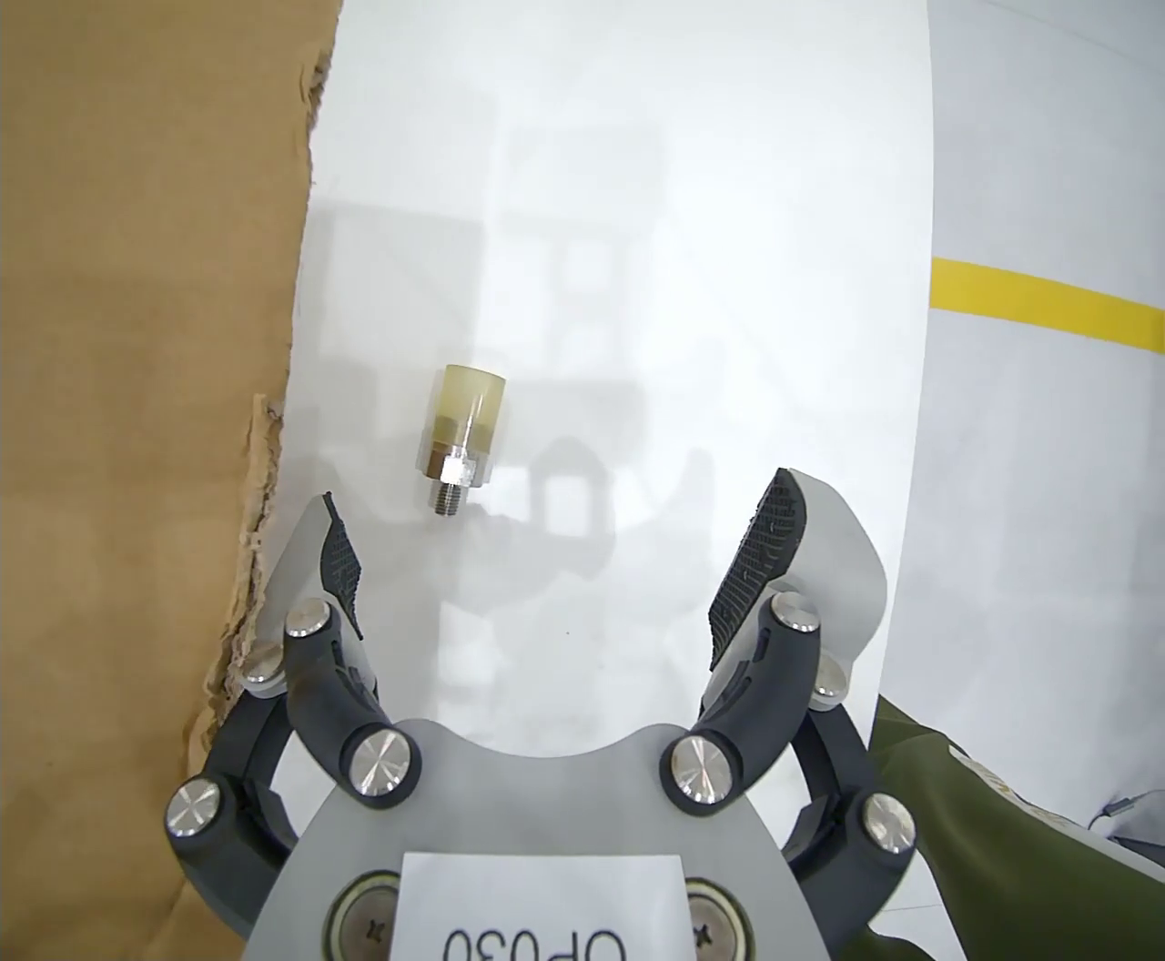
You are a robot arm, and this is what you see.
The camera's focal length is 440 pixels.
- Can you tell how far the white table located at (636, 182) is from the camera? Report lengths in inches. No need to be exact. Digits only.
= 7
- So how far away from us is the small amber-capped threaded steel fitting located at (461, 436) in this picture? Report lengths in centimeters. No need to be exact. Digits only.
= 18
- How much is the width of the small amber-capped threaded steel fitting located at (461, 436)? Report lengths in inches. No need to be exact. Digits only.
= 1
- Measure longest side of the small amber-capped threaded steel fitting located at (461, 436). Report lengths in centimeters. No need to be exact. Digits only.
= 6
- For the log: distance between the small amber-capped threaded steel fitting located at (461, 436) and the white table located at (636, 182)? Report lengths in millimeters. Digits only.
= 136
